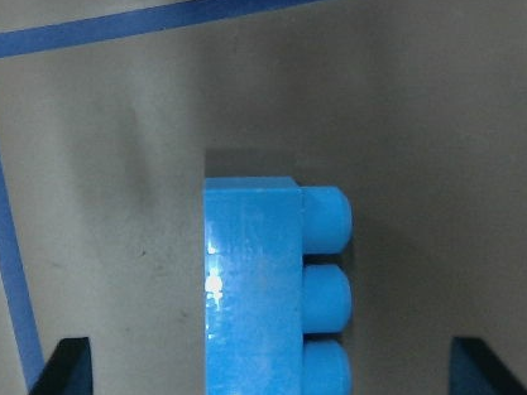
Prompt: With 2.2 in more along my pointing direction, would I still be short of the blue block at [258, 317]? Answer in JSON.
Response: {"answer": false}

